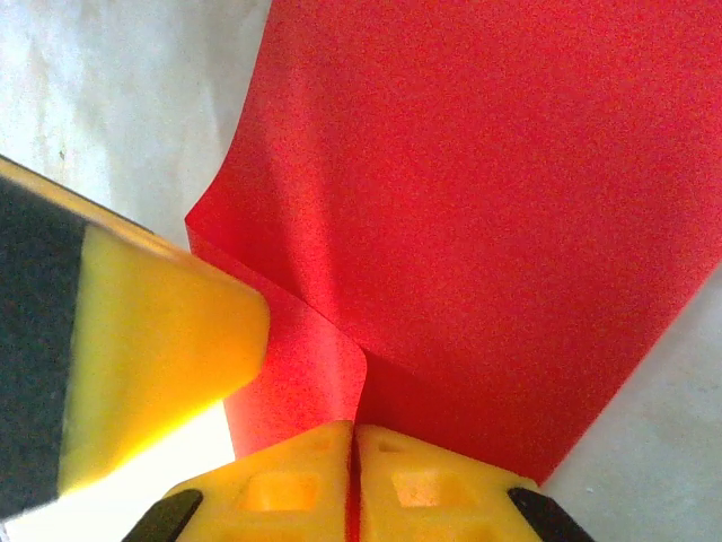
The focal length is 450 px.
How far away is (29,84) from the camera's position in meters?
0.176

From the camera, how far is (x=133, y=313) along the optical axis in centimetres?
6.0

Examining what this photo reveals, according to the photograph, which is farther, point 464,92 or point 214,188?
point 214,188

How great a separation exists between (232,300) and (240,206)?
0.130ft

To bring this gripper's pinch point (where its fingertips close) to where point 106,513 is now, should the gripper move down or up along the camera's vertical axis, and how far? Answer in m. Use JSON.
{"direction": "down", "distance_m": 0.052}

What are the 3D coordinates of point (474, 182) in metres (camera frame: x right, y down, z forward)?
(0.019, -0.016, 0.076)

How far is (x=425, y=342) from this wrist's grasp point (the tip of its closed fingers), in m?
0.027

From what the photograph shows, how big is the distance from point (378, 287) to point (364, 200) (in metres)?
0.018

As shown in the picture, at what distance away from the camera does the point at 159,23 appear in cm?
12.5

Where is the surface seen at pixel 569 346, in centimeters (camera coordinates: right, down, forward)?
(3.3, 1.1, 6.9)

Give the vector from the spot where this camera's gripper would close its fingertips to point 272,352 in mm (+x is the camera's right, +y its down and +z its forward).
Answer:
(-22, -17, 12)

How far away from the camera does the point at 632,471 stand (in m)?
0.065

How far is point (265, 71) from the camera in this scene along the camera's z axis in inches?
4.03

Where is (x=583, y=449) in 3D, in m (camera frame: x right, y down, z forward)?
(0.035, 0.027, 0.069)

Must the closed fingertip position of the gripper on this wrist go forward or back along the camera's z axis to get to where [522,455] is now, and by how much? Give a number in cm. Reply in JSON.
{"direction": "back", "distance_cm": 1.9}

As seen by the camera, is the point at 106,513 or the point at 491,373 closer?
the point at 491,373

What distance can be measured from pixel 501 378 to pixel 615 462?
2.0 centimetres

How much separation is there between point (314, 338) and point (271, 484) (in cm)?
3.4

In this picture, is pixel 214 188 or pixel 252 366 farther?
pixel 214 188

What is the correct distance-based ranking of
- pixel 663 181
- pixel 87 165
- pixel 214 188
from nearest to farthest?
1. pixel 663 181
2. pixel 214 188
3. pixel 87 165

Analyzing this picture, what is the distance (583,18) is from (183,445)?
0.459ft

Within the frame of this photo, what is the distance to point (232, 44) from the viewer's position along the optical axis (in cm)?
10.8

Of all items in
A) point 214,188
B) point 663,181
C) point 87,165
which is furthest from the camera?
point 87,165

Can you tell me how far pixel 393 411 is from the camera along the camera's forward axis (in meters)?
0.088

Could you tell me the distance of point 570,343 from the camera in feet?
0.227

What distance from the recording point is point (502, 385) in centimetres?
7.6
